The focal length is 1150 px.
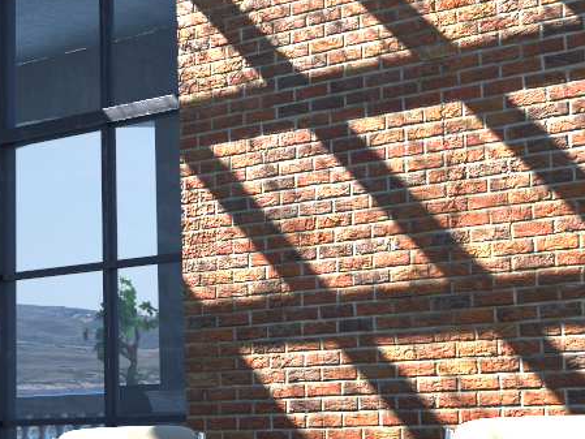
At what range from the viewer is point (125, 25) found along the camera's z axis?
6.58 m

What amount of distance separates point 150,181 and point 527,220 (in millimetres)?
2521

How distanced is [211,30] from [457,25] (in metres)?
1.33

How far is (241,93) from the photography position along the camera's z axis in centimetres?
542

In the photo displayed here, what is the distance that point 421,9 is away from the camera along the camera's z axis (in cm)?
488

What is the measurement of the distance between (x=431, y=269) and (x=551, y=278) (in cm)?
54

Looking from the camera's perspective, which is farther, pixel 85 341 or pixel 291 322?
pixel 85 341

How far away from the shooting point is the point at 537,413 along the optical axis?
14.5 ft

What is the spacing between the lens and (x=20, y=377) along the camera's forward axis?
269 inches

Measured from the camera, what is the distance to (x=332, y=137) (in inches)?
201

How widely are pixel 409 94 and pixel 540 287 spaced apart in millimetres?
1019

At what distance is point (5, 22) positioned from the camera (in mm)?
7156

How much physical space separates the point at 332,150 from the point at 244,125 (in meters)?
0.52

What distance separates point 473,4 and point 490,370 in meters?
1.51

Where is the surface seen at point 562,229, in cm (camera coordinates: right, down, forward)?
(105, 4, 442)

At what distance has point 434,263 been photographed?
4741mm

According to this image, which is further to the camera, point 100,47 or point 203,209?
point 100,47

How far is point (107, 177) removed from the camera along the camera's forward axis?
651 cm

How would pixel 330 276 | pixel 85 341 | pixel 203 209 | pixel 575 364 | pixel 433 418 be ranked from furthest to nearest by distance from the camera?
pixel 85 341 > pixel 203 209 > pixel 330 276 > pixel 433 418 > pixel 575 364

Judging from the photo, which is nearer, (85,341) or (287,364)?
(287,364)

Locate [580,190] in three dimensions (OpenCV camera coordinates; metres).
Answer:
(1.11, -0.11, 4.39)

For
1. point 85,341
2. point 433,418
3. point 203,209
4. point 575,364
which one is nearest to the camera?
point 575,364

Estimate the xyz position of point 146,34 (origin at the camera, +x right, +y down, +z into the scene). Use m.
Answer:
(-0.80, -1.02, 6.48)
